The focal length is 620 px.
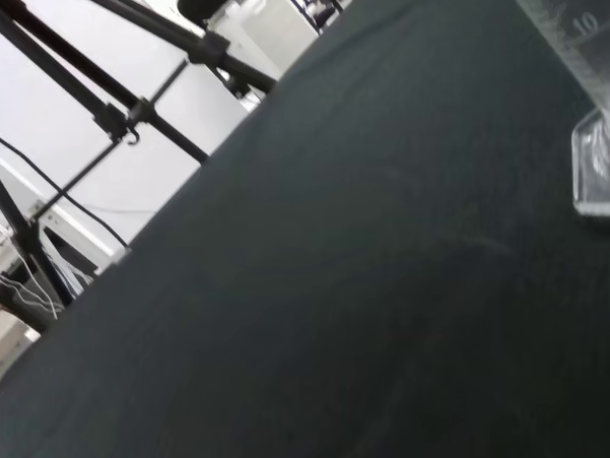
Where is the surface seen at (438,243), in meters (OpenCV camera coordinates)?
(0.044, 0.005, 0.205)

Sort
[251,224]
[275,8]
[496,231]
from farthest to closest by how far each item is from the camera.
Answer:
[275,8], [251,224], [496,231]

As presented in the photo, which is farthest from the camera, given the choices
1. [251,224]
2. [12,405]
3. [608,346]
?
[12,405]

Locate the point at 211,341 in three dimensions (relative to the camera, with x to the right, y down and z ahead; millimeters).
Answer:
(-42, 51, 281)

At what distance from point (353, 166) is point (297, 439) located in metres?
0.167

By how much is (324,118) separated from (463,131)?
18.8 centimetres

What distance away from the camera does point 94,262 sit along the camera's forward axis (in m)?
2.867

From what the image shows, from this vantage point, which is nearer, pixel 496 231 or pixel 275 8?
pixel 496 231

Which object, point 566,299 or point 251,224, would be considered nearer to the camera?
point 566,299

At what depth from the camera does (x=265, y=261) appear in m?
0.307

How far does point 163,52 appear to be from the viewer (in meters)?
2.806

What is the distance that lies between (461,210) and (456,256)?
0.080ft

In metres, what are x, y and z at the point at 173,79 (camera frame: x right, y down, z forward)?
(-0.160, -0.182, 0.762)

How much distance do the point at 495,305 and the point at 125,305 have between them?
0.332 meters

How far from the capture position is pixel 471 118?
258 mm

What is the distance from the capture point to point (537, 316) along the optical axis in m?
0.149

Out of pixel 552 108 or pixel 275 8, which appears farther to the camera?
pixel 275 8

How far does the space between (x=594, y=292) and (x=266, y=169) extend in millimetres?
320

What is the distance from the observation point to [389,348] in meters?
0.182

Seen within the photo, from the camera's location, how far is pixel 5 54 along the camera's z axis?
2.356 m

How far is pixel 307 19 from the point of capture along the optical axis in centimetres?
292.4

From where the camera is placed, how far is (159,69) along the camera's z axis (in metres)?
2.783

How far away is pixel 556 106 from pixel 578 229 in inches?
2.78
